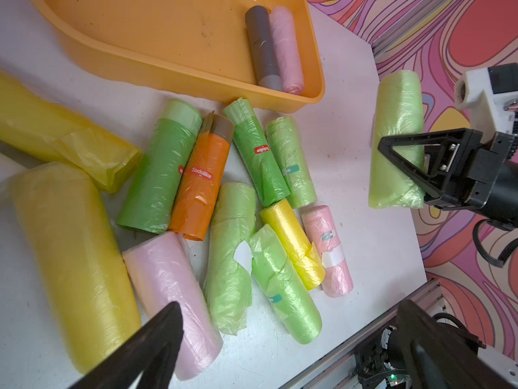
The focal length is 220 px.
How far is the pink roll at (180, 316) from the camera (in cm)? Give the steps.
Actual size ≈ 12.6 cm
Endpoints: (147, 240), (203, 370)
Apparent size = √((203 - 147)² + (370 - 240)²) = 142 px
Distance = focal length × actual size / apparent size = 220 × 12.6 / 142 = 19.5 cm
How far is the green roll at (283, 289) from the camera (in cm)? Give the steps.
Actual size ≈ 15.6 cm
Endpoints: (253, 235), (312, 341)
Apparent size = √((312 - 253)² + (341 - 235)²) = 121 px
Distance = focal length × actual size / apparent size = 220 × 15.6 / 121 = 28.4 cm
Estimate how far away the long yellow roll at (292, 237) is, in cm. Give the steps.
Actual size ≈ 13.0 cm
Endpoints: (271, 205), (321, 282)
Apparent size = √((321 - 271)² + (282 - 205)²) = 92 px
Distance = focal length × actual size / apparent size = 220 × 13.0 / 92 = 31.1 cm
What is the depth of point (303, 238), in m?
0.32
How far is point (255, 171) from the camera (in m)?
0.31
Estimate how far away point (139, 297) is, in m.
0.21
